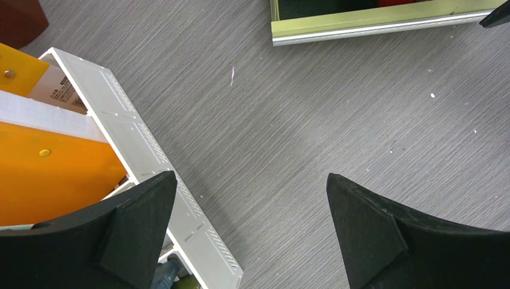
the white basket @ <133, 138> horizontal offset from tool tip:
Left by 13.6 cm
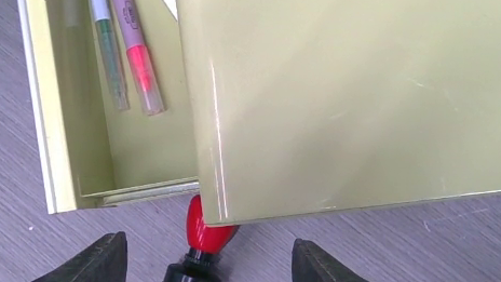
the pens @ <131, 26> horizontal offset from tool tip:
Left by 4.6 cm
